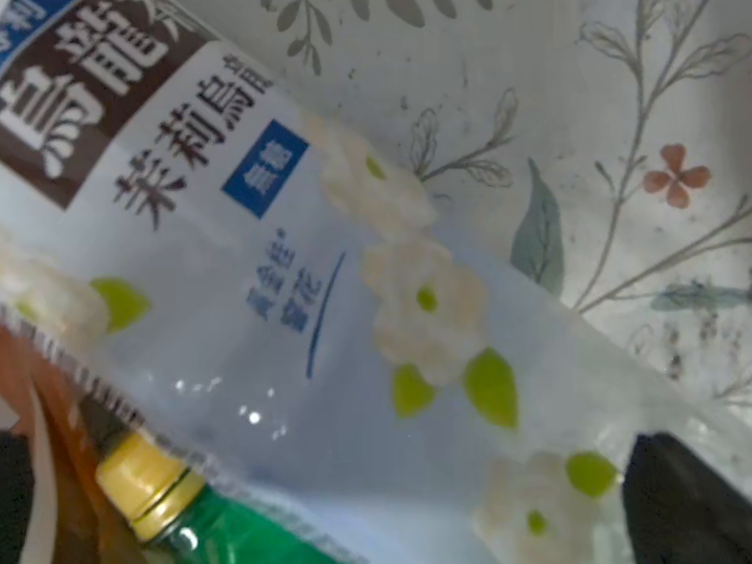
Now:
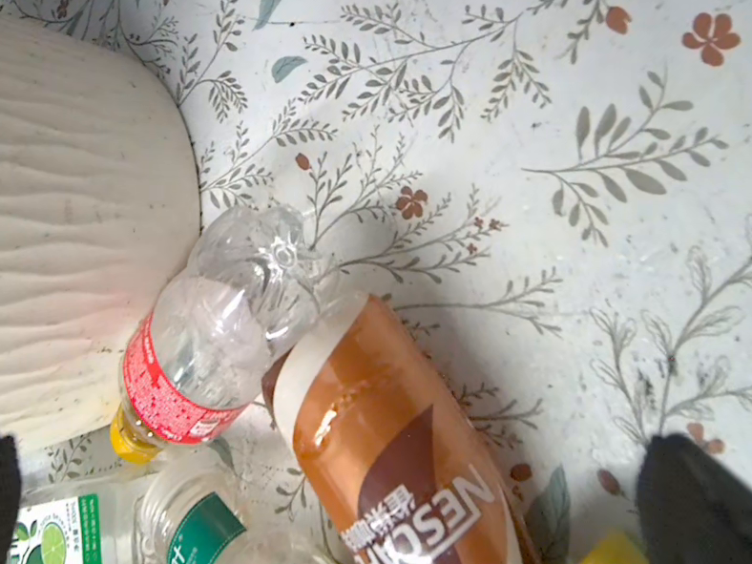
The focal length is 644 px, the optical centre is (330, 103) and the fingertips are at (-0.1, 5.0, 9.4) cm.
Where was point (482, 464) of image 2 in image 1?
[3, 367]
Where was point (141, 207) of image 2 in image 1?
out of view
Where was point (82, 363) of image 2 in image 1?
out of view
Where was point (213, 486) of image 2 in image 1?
out of view
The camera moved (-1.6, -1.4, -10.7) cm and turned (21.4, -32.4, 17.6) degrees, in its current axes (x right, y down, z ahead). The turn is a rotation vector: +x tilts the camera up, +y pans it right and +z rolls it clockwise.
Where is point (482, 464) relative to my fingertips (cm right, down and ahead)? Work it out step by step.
Match in image 1: (3, 367)
Lens distortion: small
Corrected for the turn = (3, 367) rotated by (-21.4, 32.4, -17.6) degrees = (510, 727)
Parallax in y = 727 - 464 = 263 px
Pixels from centre = 727 - 103 = 624 px
Depth = (focal length · move down - pixels from centre · move ahead) / parallax = (644 · (-1.4) - 624 · (-10.7)) / 263 = (-901.6 - (-6676.8)) / 263 = 5775.2 / 263 = 22.0 cm
Right of the camera ≈ 5.2 cm
Down from the camera ≈ 11.6 cm
Offset = (right, down, depth) - fingertips = (5.2, 11.6, 22.0) - (-0.1, 5.0, 9.4) = (5.3, 6.6, 12.6) cm
Would closing now pinch that exact spot? no
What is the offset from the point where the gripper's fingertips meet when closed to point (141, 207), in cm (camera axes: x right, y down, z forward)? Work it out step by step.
Match in image 1: out of view, so can't triangulate
Depth by eye ≈ 32.1 cm
Right of the camera ≈ -9.4 cm
Down from the camera ≈ 4.9 cm
Offset = (right, down, depth) - fingertips = (-9.4, 4.9, 32.1) - (-0.1, 5.0, 9.4) = (-9.3, -0.1, 22.7) cm
Would closing now pinch that exact spot? no
